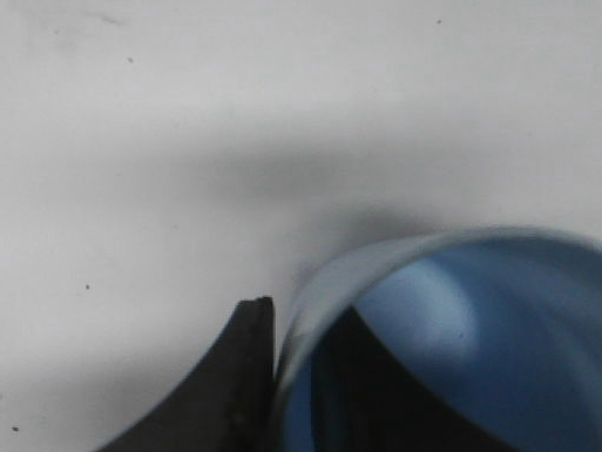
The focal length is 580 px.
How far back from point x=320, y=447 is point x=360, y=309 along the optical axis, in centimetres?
5 cm

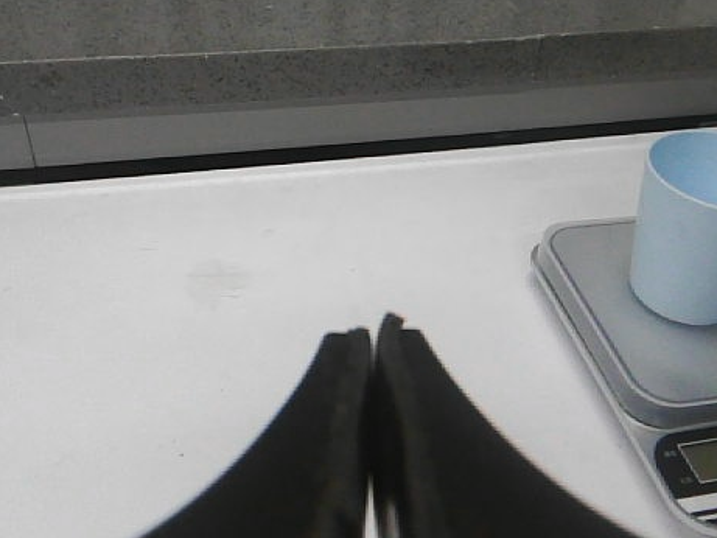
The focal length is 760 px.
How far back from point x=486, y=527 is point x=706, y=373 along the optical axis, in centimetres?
32 cm

